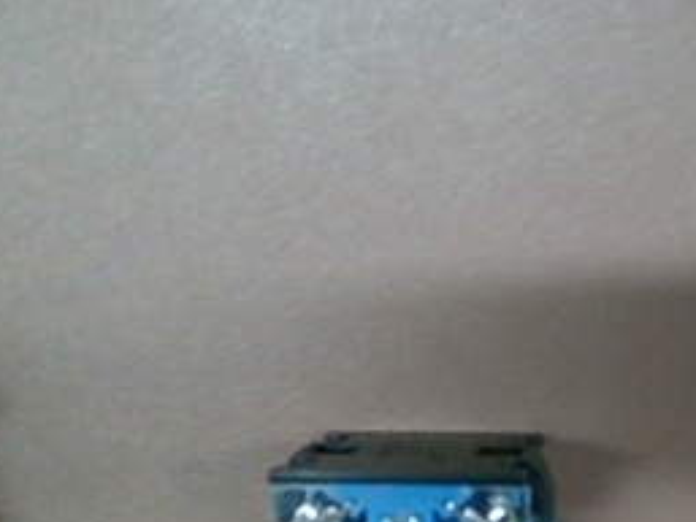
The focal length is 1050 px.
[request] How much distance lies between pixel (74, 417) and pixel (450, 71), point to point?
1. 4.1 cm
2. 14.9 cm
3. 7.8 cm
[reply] 3.
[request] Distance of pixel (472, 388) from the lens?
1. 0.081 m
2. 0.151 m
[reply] 2.
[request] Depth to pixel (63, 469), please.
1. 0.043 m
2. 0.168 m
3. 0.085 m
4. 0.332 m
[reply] 2.
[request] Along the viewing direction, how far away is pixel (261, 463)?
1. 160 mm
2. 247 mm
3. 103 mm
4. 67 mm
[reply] 1.
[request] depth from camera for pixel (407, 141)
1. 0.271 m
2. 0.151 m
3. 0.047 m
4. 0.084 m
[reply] 2.
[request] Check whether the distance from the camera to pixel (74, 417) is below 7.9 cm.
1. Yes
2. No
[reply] 2.
